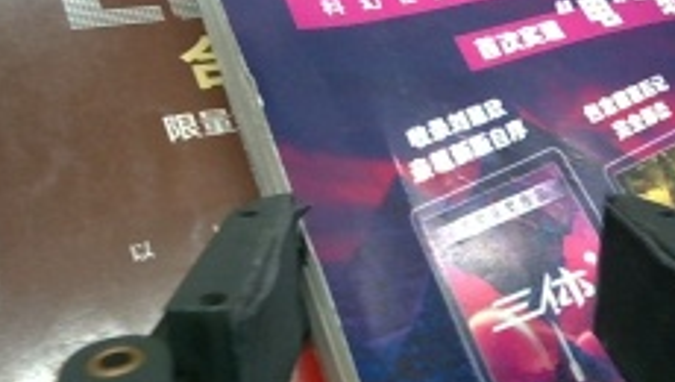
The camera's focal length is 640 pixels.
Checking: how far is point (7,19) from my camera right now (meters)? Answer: 0.126 meters
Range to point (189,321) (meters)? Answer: 0.065 meters
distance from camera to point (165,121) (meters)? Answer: 0.123 meters
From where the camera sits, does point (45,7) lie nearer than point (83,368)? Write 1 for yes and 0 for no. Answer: 0
